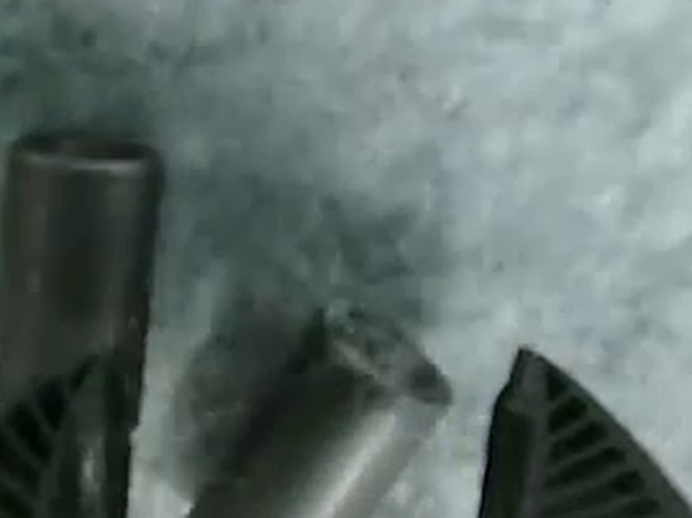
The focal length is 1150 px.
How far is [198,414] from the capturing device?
0.143 meters

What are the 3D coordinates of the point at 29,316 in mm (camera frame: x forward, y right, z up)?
(129, -36, -7)

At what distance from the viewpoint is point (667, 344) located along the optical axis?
0.137 meters

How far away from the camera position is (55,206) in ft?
0.410

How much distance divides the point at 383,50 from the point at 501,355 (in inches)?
1.49

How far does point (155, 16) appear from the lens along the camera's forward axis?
0.430ft

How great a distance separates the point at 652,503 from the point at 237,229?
56 mm

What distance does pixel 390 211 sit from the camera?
0.443 ft

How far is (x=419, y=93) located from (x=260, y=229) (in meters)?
0.024

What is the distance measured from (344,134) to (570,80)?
0.026 meters

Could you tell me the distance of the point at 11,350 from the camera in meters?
0.131

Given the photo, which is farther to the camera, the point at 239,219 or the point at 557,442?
the point at 239,219

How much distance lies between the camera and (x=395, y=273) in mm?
137

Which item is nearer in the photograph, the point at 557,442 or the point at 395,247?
the point at 557,442

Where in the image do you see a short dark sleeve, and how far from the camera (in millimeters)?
(313, 465), 128 millimeters

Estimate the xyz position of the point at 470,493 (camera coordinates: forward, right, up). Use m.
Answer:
(0.142, 0.014, -0.028)

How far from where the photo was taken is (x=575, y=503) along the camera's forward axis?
0.106 metres
